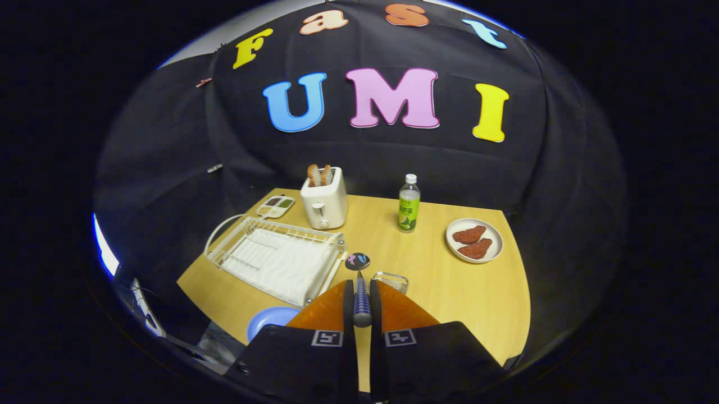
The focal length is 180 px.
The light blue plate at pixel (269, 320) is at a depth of 308 mm.
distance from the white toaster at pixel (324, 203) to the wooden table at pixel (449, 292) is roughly 450 mm
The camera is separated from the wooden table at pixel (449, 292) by 375 mm.
